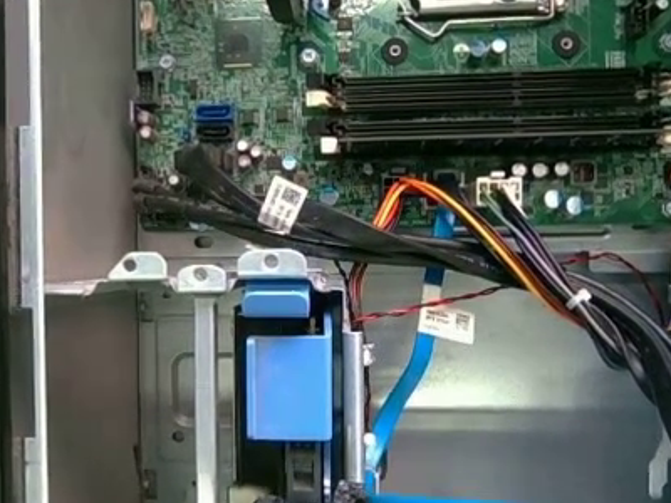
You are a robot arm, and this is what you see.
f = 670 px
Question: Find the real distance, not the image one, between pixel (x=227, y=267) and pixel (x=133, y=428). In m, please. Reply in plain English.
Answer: Straight-line distance, pixel (x=227, y=267) to pixel (x=133, y=428): 0.088 m.

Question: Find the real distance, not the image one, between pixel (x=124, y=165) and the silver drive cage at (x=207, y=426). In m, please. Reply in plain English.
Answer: Straight-line distance, pixel (x=124, y=165) to the silver drive cage at (x=207, y=426): 0.160 m.

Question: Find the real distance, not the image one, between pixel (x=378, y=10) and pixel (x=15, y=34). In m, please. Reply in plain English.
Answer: Straight-line distance, pixel (x=378, y=10) to pixel (x=15, y=34): 0.188 m.

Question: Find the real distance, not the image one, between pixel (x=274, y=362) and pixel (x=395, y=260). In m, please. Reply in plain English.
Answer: Straight-line distance, pixel (x=274, y=362) to pixel (x=395, y=260): 0.095 m.

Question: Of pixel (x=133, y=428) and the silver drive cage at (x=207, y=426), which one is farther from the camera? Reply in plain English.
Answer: Ranking the silver drive cage at (x=207, y=426) and pixel (x=133, y=428) by depth, the farther comes out as pixel (x=133, y=428).

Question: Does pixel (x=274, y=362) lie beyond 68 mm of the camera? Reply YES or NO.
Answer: YES.

